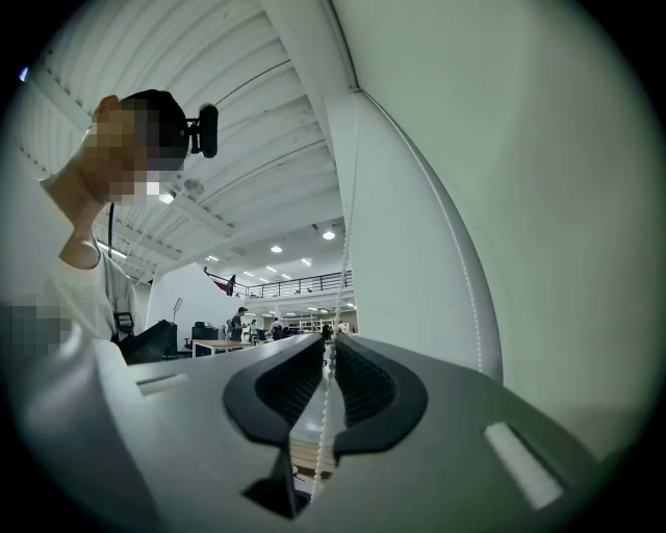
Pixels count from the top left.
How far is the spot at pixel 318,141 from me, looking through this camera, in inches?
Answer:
Roughly 45.3in.
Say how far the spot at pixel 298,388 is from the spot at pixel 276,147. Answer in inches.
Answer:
Somewhere around 63.2in.
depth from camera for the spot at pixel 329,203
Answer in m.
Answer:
1.728m or so.
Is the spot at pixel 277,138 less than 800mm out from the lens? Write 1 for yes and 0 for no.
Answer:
0
